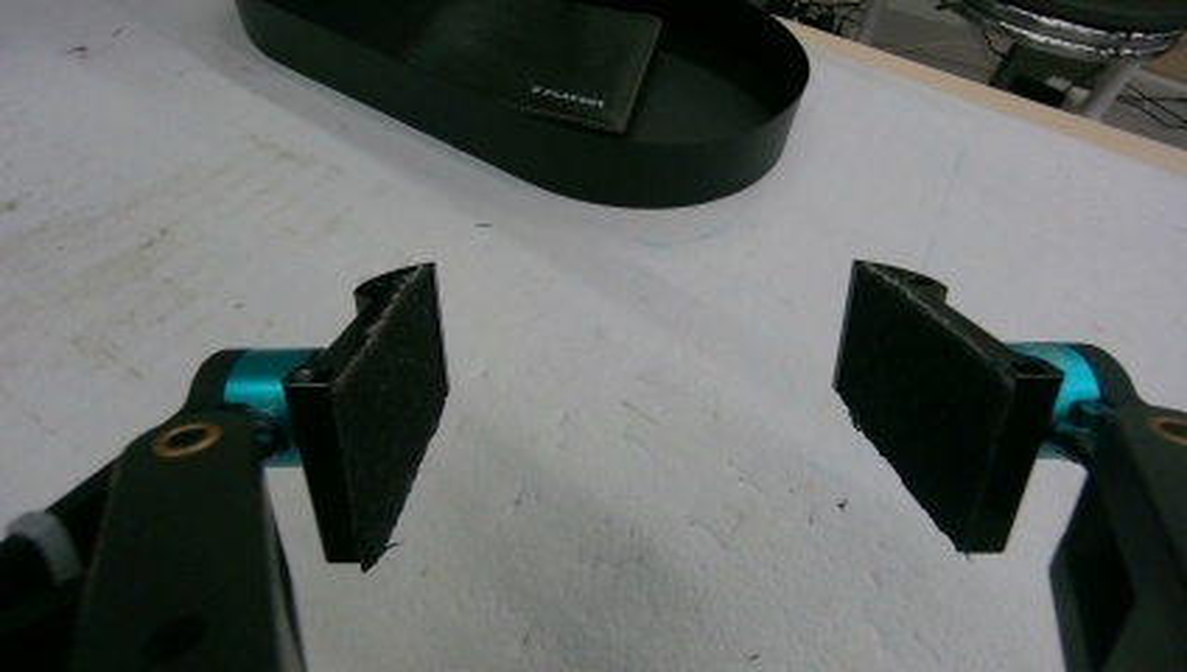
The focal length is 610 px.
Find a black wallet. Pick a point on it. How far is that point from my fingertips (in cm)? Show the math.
Where the fingertips would meet: at (640, 371), depth ~ 11.2 cm
Black wallet: at (555, 54), depth ~ 27.6 cm
Forward = object depth - fingertip depth = 27.6 - 11.2 = 16.4 cm
Right of the fingertips ~ -2.6 cm
Down from the fingertips ~ -13.4 cm
Straight-line distance = sqrt(forward**2 + right**2 + down**2) = sqrt(16.4**2 + (-2.6)**2 + (-13.4)**2) = 21.3 cm
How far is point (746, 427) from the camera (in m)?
0.177
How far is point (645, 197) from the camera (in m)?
0.232
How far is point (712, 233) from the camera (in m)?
0.231
